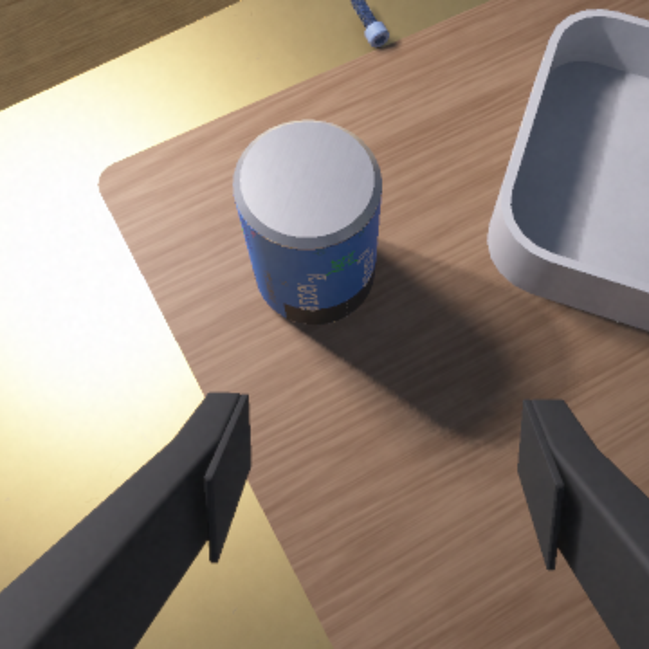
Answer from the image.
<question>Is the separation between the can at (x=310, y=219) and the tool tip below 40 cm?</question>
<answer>yep</answer>
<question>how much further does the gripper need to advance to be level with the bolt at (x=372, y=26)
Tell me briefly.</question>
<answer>Something like 41.7 cm.</answer>
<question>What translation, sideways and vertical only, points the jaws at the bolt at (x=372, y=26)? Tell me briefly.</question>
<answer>About 1.3 cm left and 10.1 cm up.</answer>
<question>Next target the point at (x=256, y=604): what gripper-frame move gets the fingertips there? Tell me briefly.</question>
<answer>Roughly 7.1 cm left, 19.7 cm down and 18.4 cm forward.</answer>
